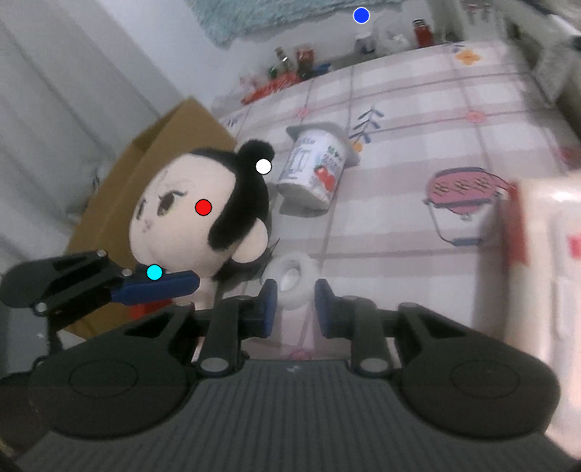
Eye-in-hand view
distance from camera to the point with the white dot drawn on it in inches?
10.0 inches
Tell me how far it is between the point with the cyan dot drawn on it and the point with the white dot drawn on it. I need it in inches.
5.4 inches
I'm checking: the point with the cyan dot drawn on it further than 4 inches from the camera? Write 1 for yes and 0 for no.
1
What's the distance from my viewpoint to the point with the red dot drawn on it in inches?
8.0 inches
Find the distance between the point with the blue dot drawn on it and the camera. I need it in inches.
46.6 inches
